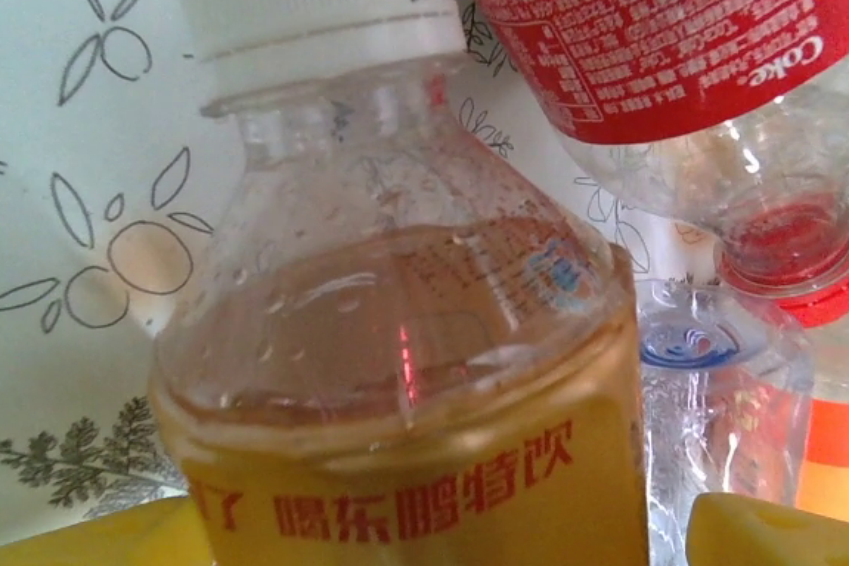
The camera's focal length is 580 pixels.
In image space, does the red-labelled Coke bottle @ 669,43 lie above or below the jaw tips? above
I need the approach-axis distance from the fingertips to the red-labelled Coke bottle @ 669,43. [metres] 0.014 m
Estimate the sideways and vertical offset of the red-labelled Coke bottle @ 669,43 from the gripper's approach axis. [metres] 0.029 m right; 0.071 m up
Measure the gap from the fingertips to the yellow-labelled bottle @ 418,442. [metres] 0.042 m
